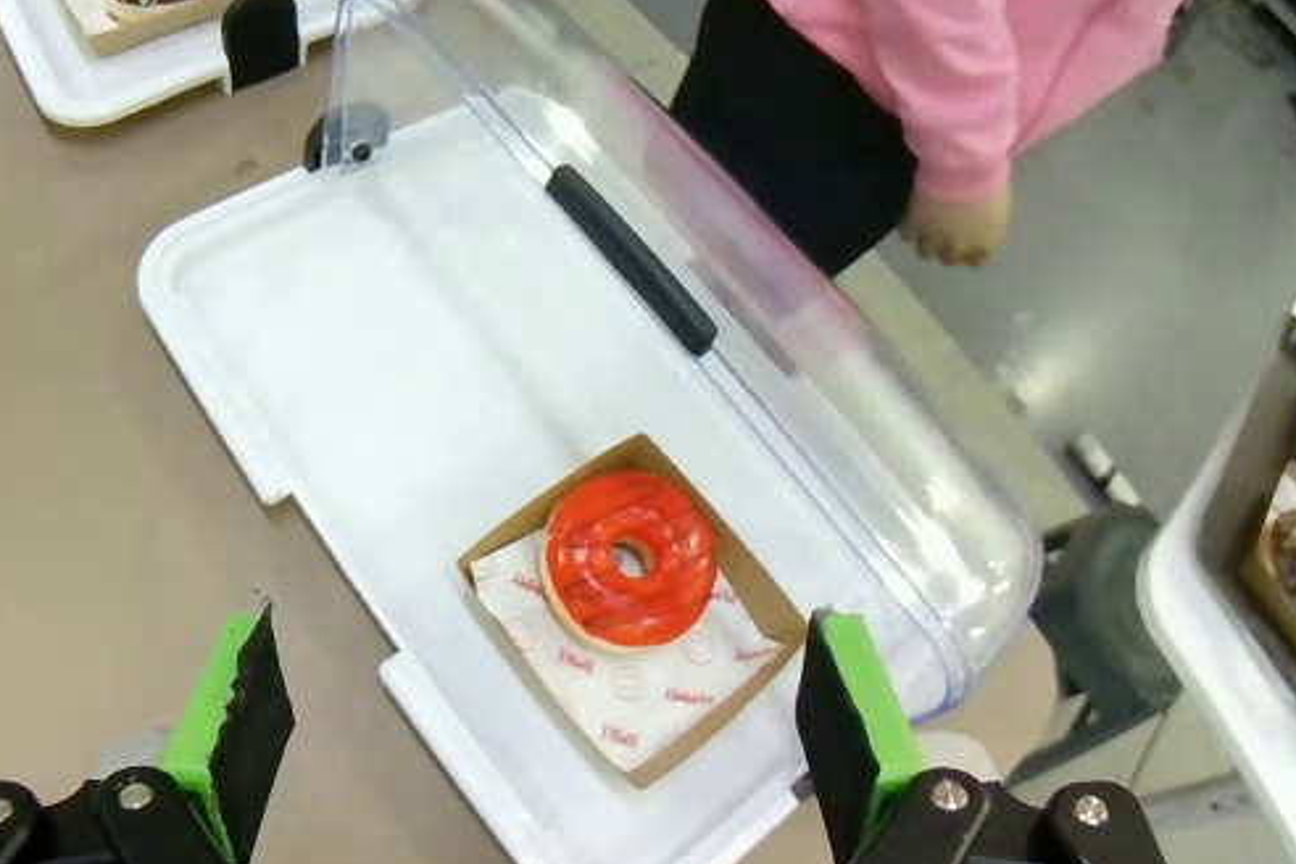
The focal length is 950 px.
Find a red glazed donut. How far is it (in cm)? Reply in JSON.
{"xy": [641, 514], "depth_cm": 47.9}
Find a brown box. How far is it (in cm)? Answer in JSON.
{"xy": [765, 599], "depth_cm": 48.4}
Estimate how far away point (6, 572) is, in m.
0.440
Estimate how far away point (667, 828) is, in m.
0.433
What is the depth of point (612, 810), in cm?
43.3
